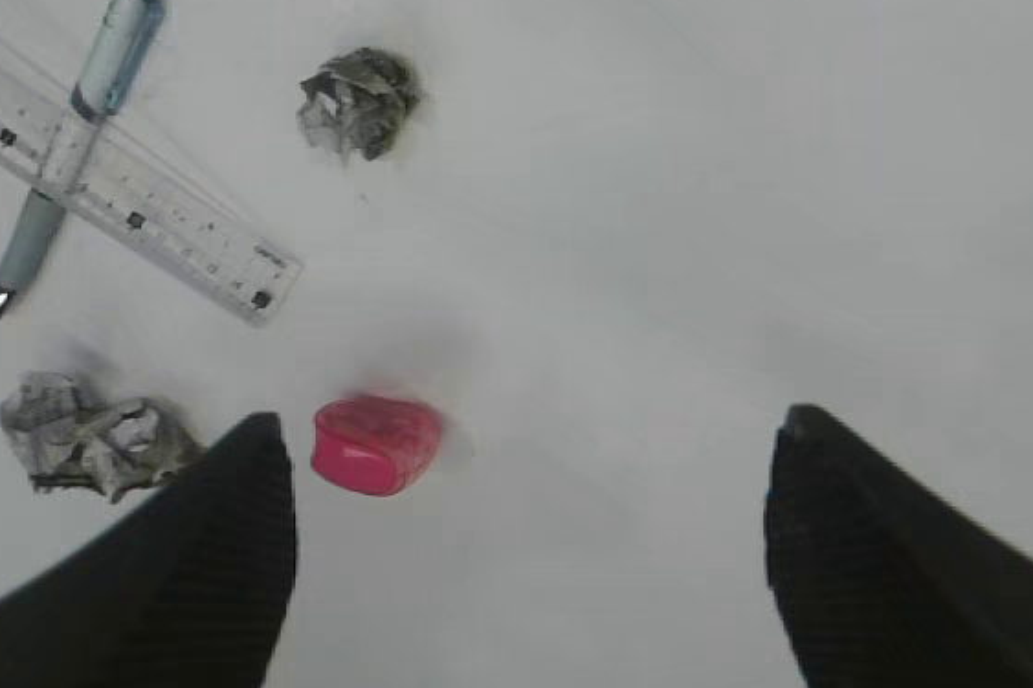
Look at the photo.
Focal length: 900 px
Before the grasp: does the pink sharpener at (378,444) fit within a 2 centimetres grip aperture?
No.
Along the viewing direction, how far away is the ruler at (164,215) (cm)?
~31.5 centimetres.
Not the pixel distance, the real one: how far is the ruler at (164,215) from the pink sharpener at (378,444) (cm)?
~11.2 centimetres.
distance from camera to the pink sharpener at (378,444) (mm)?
~287 millimetres.
